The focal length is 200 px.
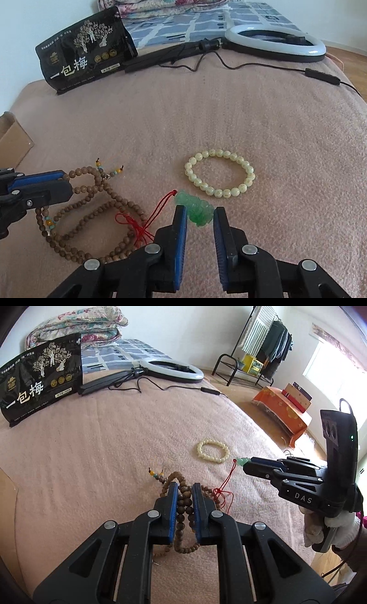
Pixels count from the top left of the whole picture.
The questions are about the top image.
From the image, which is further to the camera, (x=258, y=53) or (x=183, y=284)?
(x=258, y=53)

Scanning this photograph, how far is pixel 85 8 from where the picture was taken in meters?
0.80

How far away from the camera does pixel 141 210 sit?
0.582 ft

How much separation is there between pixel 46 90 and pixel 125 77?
325 mm

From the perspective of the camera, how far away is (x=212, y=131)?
0.750 ft

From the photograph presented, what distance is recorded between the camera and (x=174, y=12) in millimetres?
885

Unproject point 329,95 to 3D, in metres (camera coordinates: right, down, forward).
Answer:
(0.227, -0.088, 0.241)

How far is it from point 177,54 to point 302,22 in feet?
4.68

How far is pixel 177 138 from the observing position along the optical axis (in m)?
0.23

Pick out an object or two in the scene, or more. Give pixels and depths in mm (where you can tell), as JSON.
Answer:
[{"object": "ring light", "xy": [275, 42]}, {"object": "cream bead bracelet", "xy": [220, 173]}, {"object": "long brown wooden bead strand", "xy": [90, 219]}, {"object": "green jade pendant", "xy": [196, 210], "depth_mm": 134}, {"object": "black snack bag", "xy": [86, 53], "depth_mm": 379}, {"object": "red cord", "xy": [141, 231]}]

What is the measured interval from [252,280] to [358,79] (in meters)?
1.38

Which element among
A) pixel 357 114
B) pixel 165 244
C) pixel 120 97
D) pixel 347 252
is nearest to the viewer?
pixel 165 244

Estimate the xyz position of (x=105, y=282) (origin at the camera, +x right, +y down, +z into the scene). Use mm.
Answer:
(-33, 52, 62)

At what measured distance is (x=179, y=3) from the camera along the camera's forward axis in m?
0.84

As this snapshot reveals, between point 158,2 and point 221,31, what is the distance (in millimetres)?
572

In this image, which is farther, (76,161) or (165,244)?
(76,161)

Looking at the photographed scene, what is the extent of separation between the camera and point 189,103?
27.6 centimetres

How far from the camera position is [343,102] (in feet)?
0.74
